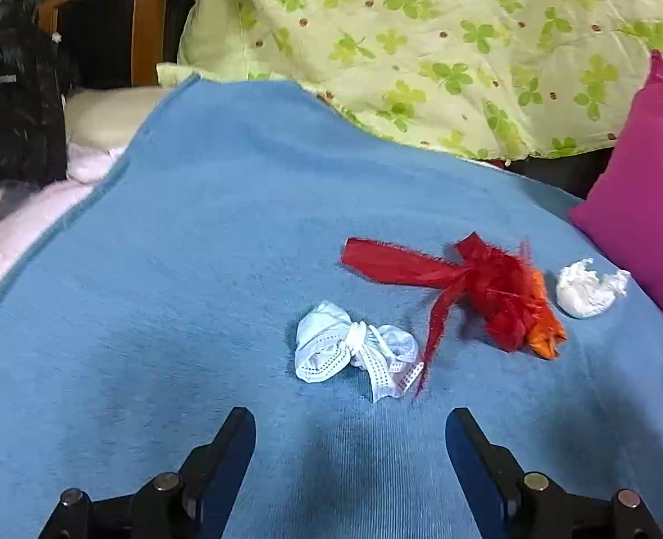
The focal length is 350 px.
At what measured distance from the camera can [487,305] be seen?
230 mm

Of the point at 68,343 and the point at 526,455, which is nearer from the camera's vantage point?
the point at 526,455

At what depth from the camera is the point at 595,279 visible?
10.09 inches

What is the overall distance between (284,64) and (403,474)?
822mm

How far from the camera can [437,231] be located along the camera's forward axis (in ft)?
1.13

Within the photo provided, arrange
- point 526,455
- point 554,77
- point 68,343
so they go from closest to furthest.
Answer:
point 526,455, point 68,343, point 554,77

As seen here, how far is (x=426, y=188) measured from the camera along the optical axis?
16.78 inches

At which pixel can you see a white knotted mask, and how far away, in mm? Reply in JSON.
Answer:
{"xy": [349, 348], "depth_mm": 195}

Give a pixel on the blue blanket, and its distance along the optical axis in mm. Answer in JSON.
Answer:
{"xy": [214, 254], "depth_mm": 276}

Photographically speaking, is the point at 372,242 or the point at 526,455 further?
the point at 372,242

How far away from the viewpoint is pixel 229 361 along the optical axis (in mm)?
196

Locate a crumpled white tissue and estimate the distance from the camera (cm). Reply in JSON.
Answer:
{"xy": [588, 289], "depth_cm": 25.3}

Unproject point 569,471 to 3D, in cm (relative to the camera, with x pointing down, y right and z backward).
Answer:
(12.0, 14.9, -14.8)

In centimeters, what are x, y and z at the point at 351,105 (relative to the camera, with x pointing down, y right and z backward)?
(-35.4, 3.9, -68.0)

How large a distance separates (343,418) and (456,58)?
85.7cm

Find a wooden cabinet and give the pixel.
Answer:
(113, 7)

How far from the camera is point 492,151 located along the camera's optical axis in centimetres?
71.6

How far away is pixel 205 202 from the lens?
341 millimetres

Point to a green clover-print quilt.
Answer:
(461, 35)

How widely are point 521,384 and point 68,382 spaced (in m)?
0.30

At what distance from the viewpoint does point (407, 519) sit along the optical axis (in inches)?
5.19

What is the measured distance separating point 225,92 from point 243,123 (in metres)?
0.09
